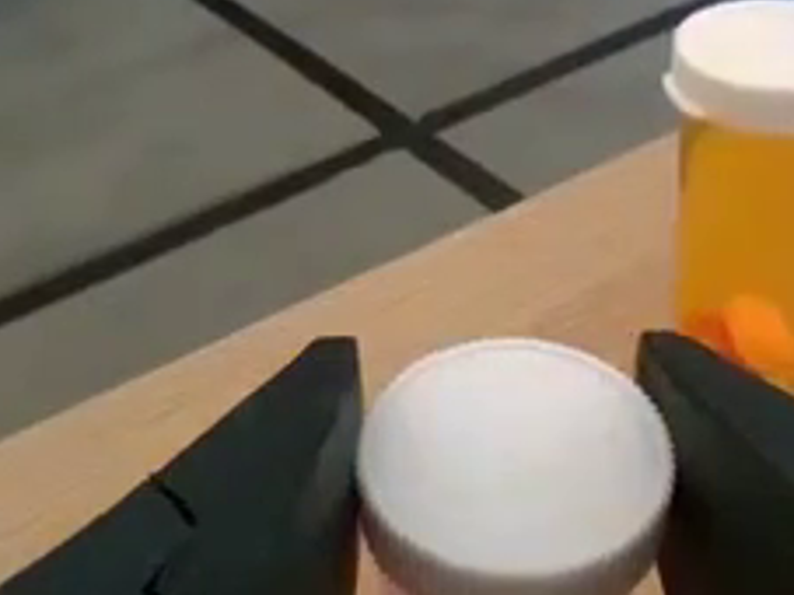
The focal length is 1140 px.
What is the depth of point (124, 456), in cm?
18.2
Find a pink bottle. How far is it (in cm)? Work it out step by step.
Position in the image: (515, 463)
Edge pixels: (386, 575), (641, 575)
Apparent size = 641 - 386 = 255 px
True size ~ 2.0 cm
Depth = focal length * true size / apparent size = 1140 * 2.0 / 255 = 8.9 cm
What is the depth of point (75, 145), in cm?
215.8
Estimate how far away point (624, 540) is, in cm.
8.4
